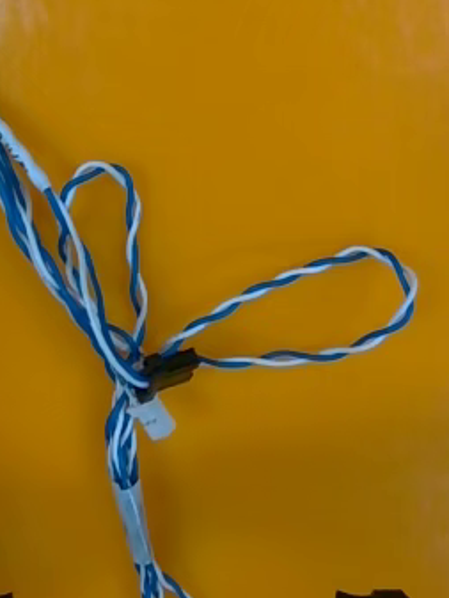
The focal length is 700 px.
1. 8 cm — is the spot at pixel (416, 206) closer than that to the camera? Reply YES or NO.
NO.
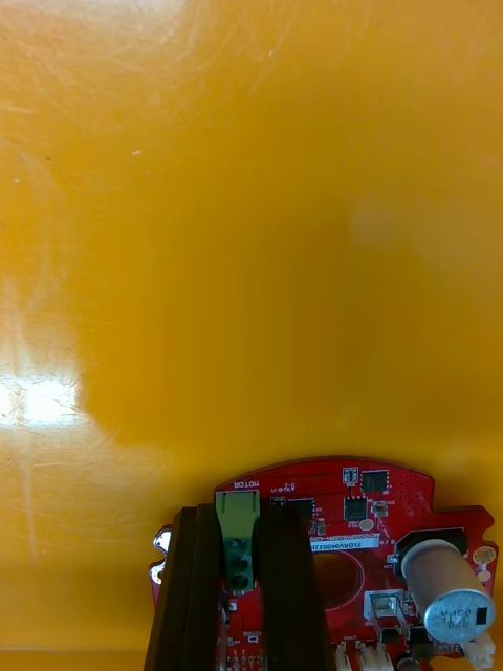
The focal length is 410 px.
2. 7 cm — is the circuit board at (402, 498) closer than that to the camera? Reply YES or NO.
NO.
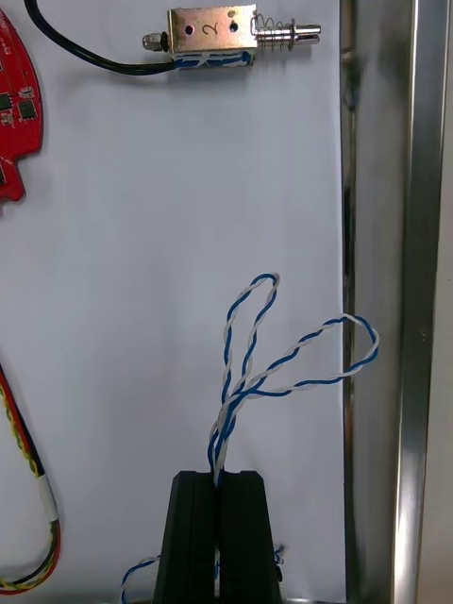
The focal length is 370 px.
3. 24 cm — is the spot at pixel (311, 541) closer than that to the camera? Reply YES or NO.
YES.
